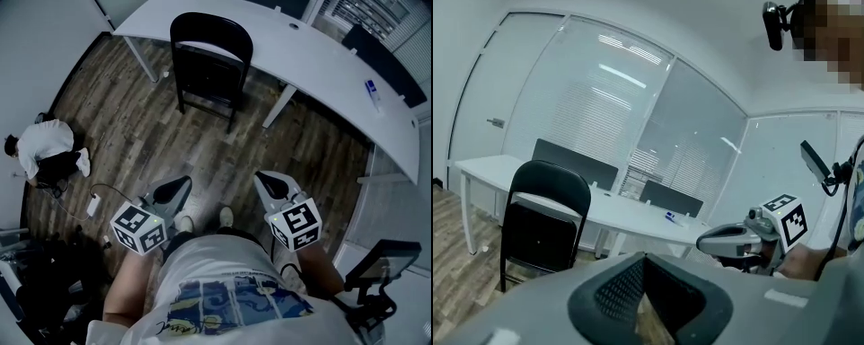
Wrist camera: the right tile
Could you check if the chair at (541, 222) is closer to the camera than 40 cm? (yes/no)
No
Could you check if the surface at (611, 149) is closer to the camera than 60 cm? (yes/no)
No
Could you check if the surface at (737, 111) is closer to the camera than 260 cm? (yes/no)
Yes
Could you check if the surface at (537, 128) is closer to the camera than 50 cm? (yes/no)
No
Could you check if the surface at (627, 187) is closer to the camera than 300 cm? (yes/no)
Yes
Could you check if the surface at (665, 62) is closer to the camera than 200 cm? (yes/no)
Yes
